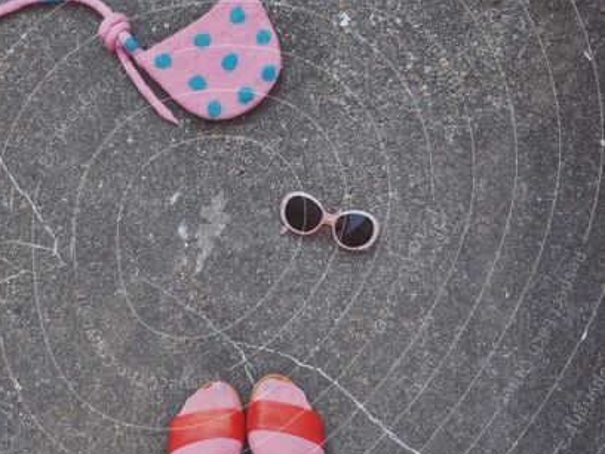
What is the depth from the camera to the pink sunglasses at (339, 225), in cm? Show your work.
Edges: (280, 207), (378, 237)
Actual size across the line of sight: about 19.0 cm
Apparent size = sqrt((378 - 280)^2 + (237 - 207)^2) = 102 px
Focal length: about 840 px
Depth = focal length * actual size / apparent size = 840 * 19.0 / 102 = 156.5 cm
